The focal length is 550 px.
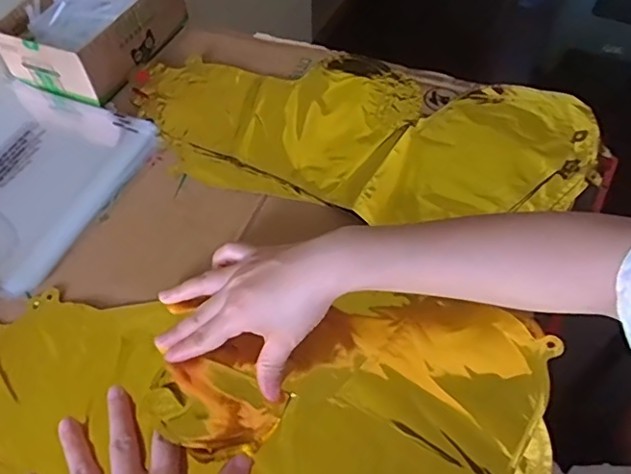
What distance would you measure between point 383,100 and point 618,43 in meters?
1.679

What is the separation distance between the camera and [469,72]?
7.266ft

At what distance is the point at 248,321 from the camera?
1.266ft

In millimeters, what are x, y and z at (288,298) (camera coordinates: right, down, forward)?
(-19, 41, 376)

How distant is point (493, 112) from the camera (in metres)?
0.567

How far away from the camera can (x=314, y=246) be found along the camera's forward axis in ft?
1.252

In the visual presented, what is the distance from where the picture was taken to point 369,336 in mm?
445

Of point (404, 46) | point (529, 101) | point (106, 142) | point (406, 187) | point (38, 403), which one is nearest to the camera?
point (38, 403)

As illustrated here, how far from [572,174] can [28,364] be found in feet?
1.661

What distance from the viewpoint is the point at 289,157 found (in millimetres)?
534

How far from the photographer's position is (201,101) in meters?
0.581

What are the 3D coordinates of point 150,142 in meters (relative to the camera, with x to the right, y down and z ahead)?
(-0.169, -0.097, 0.552)

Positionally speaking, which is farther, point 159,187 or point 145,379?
point 159,187

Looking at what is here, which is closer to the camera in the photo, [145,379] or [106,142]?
[145,379]

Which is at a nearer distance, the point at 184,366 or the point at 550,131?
the point at 184,366

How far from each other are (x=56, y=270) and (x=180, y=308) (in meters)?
0.122

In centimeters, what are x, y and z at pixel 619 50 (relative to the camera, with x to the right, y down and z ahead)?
(104.2, -64.1, 191.0)

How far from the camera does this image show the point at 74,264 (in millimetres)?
475

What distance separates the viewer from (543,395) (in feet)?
1.363

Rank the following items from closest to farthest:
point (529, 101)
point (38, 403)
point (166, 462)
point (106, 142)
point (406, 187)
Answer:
point (166, 462)
point (38, 403)
point (406, 187)
point (529, 101)
point (106, 142)

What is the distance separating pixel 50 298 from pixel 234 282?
16.9 cm

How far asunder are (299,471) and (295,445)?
16 millimetres

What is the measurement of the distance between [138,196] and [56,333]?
0.147 meters
